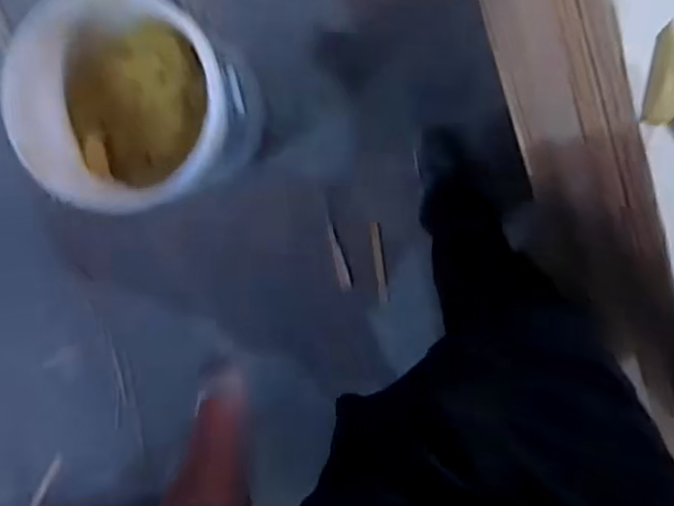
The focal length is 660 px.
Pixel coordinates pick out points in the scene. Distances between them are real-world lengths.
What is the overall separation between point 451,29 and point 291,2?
0.377 meters

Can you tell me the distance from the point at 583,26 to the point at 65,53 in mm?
805

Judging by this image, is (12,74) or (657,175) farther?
(12,74)

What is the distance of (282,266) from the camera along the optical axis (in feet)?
5.721

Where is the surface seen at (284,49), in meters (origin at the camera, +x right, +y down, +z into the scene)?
(-0.126, -0.483, 1.565)

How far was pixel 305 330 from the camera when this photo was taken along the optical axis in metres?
1.752

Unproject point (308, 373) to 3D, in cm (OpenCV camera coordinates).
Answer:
(-7.6, 32.2, 176.5)

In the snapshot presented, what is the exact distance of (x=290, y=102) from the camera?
1606 millimetres

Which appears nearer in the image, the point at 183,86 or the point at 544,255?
the point at 183,86

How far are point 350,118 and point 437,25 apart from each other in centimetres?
30.0

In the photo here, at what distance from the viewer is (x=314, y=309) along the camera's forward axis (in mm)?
1744

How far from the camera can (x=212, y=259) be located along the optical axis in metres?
1.596

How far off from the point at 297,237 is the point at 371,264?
205mm

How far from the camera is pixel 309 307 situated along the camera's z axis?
5.723ft

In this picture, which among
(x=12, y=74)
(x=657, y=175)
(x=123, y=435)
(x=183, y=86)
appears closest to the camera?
(x=657, y=175)

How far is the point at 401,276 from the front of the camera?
1.667 m

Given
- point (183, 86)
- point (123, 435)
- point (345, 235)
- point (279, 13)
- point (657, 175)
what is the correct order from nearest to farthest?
1. point (657, 175)
2. point (183, 86)
3. point (279, 13)
4. point (345, 235)
5. point (123, 435)

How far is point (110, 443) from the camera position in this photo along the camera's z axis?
2048 millimetres

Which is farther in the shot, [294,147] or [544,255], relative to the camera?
[294,147]

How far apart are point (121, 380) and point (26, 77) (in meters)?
1.032

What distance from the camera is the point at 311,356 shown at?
1.755 meters

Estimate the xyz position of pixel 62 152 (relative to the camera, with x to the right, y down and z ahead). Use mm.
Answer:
(-470, -172, 1127)

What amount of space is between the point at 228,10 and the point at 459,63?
1.805 feet
